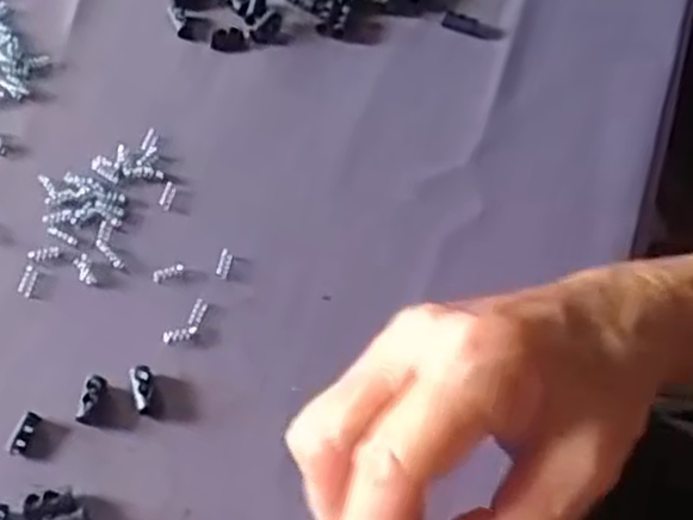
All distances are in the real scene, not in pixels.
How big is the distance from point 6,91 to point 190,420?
190mm

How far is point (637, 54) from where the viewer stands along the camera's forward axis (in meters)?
0.477

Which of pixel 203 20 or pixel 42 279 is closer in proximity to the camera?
pixel 42 279

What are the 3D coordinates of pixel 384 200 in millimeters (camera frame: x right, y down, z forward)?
(17, -27, 405)

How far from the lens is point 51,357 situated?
13.03 inches

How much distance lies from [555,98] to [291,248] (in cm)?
16.8

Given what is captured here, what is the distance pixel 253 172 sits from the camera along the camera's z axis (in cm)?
39.8

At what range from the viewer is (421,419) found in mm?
229

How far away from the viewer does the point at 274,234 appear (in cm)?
38.3

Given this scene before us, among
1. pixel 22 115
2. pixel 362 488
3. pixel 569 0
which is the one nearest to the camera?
pixel 362 488

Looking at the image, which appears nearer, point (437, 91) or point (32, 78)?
point (32, 78)

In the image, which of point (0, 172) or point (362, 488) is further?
point (0, 172)

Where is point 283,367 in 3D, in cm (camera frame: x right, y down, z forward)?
(-2.6, 4.4, 34.9)

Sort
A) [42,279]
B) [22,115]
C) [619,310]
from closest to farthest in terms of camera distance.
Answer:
1. [619,310]
2. [42,279]
3. [22,115]

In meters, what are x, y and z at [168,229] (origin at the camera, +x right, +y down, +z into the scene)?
(-0.079, -0.013, 0.372)

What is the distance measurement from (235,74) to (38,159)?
11.0 centimetres

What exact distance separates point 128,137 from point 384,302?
14.3 cm

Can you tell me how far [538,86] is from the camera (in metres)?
0.460

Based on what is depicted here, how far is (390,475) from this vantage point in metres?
0.226

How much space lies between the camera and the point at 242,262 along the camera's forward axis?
374 millimetres

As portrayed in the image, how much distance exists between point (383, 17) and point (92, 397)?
0.261 metres

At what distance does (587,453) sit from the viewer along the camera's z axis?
242 millimetres

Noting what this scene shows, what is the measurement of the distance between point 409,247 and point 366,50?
12.1cm
